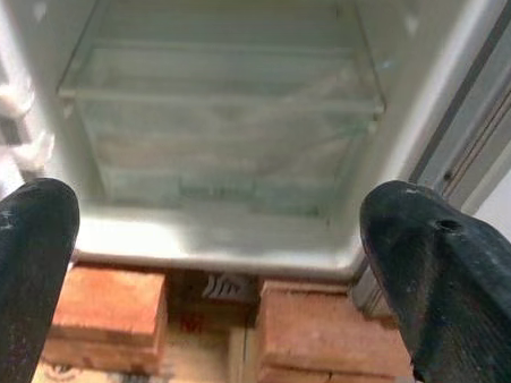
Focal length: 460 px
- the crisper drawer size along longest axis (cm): 33.8
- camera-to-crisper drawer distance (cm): 58.2
